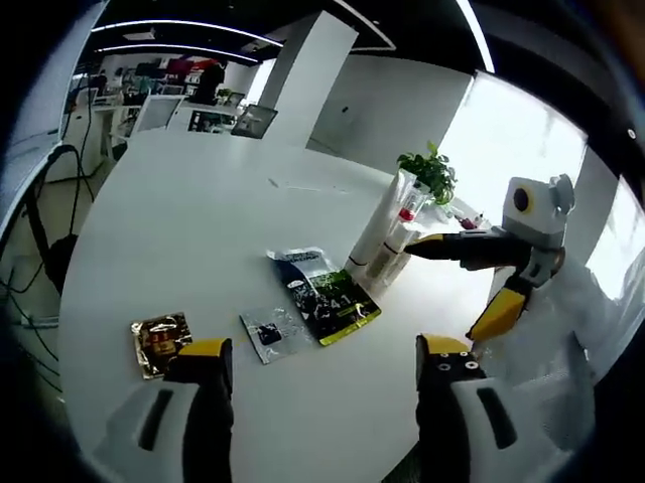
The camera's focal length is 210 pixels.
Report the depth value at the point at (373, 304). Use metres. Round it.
Estimated at 0.30 m.
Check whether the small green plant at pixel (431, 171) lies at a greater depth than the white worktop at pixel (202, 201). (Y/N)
Y
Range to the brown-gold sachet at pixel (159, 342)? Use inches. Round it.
That's 5 in.
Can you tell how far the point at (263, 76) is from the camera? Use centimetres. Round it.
It's about 422 cm away.
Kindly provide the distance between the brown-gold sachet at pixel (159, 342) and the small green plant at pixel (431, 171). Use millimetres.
Best guess: 1218 mm.
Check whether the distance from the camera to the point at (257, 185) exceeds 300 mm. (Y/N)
Y
